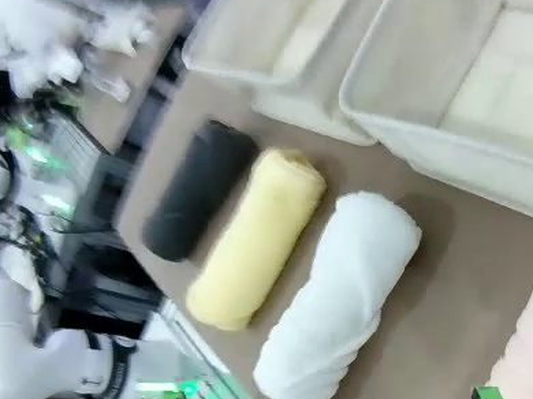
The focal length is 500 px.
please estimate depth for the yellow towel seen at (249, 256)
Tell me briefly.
Somewhere near 0.536 meters.
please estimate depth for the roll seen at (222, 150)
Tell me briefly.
Somewhere near 0.627 meters.
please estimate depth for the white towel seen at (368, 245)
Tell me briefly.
Somewhere near 0.415 meters.
